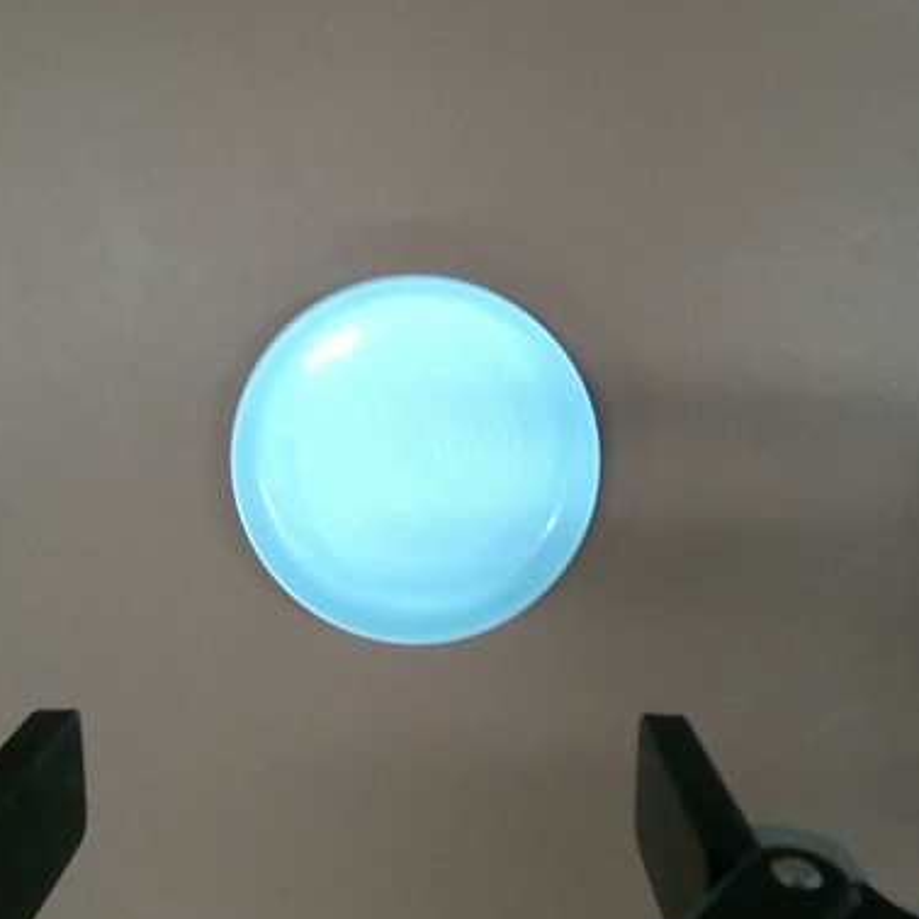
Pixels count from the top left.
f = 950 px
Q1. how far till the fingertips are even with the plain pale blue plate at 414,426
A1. 0.33 metres

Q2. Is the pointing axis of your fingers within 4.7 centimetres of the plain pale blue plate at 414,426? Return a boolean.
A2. True

